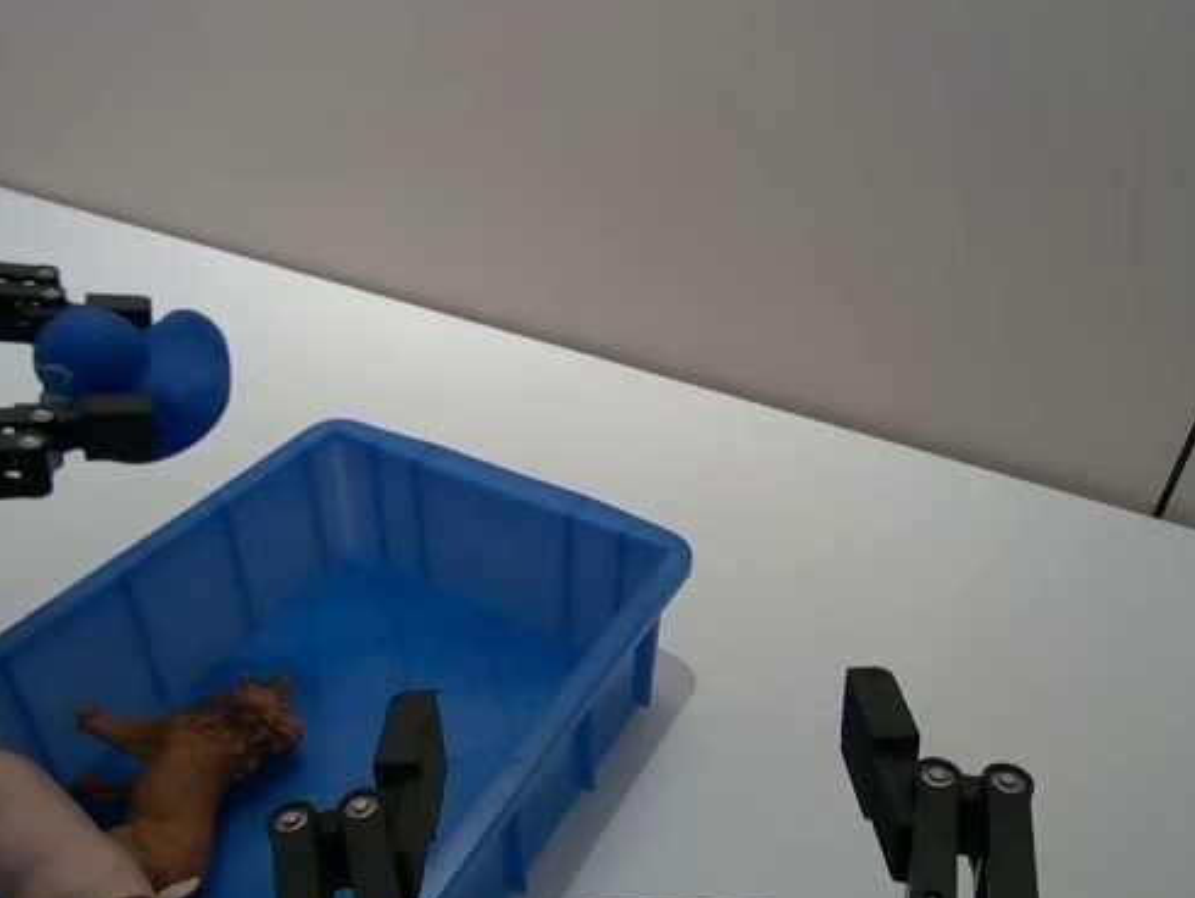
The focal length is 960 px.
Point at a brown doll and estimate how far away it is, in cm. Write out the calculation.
Location: (196, 760)
Opposite edges: (179, 710), (209, 861)
Apparent size = √((209 − 179)² + (861 − 710)²) = 154 px
Actual size ≈ 5.2 cm
Depth = focal length × actual size ÷ apparent size = 960 × 5.2 ÷ 154 = 32.4 cm
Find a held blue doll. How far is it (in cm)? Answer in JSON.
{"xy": [171, 369], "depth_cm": 27.1}
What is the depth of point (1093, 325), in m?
0.474
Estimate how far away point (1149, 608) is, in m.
0.439
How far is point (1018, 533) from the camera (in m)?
0.481
